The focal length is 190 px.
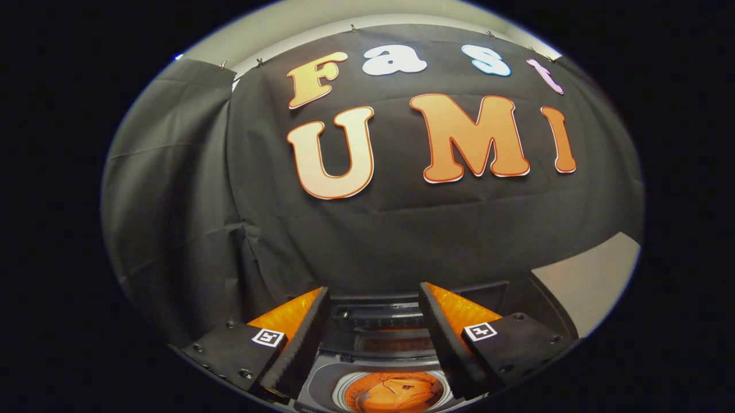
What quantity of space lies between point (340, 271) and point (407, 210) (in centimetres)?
36.1

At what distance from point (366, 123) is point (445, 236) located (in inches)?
18.74

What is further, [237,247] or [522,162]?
[237,247]

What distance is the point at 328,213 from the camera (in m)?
0.622

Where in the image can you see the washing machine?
[379, 367]

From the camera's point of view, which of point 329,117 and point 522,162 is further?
point 329,117

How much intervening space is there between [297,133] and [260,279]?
67.5 centimetres

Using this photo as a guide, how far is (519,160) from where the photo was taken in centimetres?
44.4

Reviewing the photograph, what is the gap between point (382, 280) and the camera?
2.080 feet

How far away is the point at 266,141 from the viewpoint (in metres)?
0.620

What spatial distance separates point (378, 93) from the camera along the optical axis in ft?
1.665

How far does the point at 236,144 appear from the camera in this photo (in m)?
0.600

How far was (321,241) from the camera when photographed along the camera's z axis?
0.654 meters

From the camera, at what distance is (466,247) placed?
54.0cm

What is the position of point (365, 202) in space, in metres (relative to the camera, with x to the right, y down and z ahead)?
(-0.022, -0.043, 0.582)

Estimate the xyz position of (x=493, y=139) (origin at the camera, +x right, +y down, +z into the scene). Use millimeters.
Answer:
(372, -263, 450)

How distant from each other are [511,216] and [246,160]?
39.58 inches
